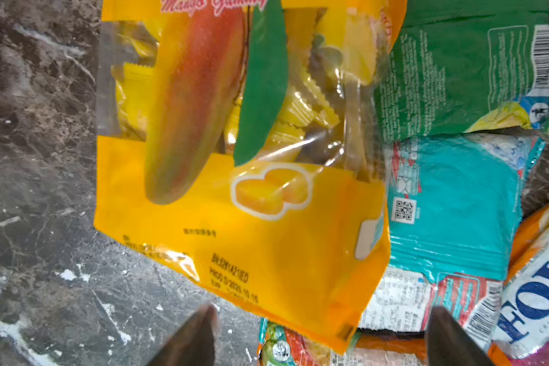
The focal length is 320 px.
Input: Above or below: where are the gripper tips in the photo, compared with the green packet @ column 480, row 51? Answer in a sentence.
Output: In the photo, the gripper tips are below the green packet @ column 480, row 51.
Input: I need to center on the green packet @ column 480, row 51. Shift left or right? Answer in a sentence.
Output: Measured against the claw, the green packet @ column 480, row 51 lies right.
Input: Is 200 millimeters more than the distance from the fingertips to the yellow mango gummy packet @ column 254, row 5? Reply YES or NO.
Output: YES
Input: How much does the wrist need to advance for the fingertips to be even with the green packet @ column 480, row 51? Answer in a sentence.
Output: Looking down the gripper's axis, the fingertips are behind the green packet @ column 480, row 51 by 104 millimeters.
